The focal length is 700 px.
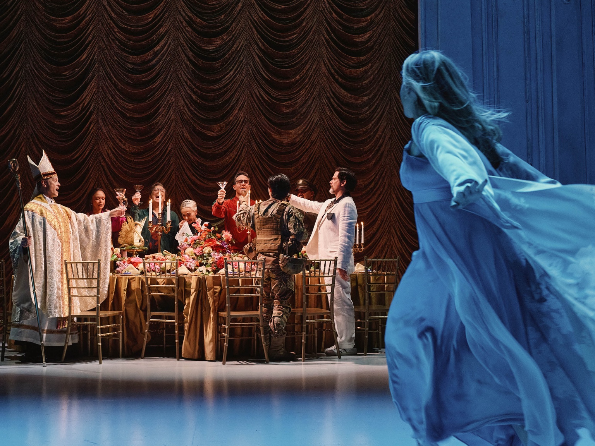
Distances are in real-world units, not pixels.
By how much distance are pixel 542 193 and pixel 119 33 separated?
8.43 meters

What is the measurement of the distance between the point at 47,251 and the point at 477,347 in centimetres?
487

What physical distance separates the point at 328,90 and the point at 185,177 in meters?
2.42

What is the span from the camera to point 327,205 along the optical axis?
7.25 m

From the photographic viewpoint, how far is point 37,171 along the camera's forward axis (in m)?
6.38

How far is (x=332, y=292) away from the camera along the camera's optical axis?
21.7 feet

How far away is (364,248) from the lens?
9979 millimetres

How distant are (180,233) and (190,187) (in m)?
1.80

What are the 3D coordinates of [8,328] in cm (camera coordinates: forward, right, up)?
(748, -315, -115)

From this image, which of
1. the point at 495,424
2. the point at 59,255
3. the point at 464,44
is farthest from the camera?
the point at 59,255

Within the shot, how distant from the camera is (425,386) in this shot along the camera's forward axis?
2467 millimetres

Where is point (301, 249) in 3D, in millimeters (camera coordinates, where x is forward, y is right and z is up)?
(7131, 44, -272)

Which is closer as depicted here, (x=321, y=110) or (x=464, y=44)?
(x=464, y=44)

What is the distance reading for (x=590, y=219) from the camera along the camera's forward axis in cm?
244

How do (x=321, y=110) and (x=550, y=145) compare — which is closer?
(x=550, y=145)

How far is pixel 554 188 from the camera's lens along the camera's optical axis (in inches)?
97.6

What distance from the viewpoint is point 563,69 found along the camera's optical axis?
205 inches

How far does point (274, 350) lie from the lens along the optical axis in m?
6.47

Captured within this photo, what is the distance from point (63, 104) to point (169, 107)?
57.7 inches

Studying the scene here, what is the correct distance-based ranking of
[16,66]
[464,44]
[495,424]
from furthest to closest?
[16,66] → [464,44] → [495,424]

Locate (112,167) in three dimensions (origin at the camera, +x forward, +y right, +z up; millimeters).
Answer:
(9778, -2631, 783)

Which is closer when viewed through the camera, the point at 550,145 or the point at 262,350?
the point at 550,145

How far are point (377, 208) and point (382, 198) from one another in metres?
0.17
